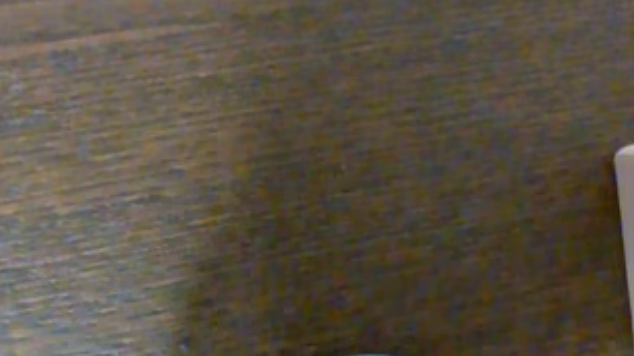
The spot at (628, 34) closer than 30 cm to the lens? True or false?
True.

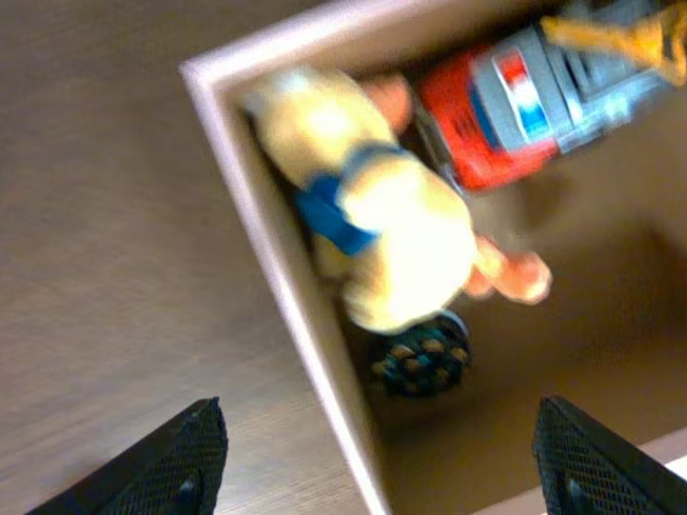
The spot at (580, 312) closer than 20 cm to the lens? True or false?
False.

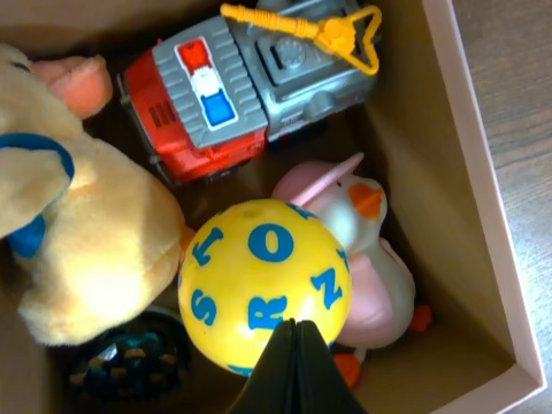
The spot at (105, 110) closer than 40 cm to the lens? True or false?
True.

